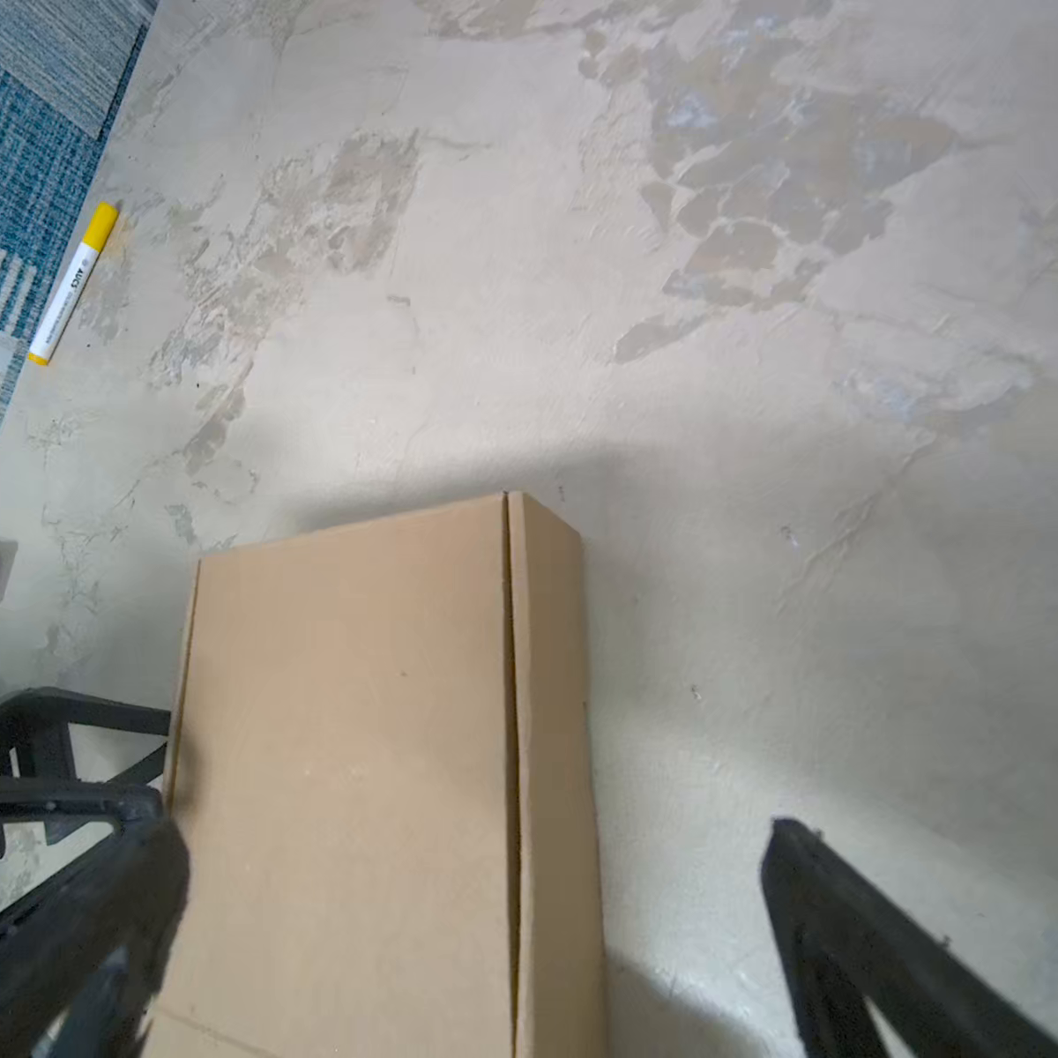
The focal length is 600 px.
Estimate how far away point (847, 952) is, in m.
0.076
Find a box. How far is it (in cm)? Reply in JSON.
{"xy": [383, 769], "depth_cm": 18.0}
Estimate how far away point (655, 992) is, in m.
0.174
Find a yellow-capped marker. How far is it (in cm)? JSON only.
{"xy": [71, 280], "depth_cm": 50.3}
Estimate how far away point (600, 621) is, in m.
0.209
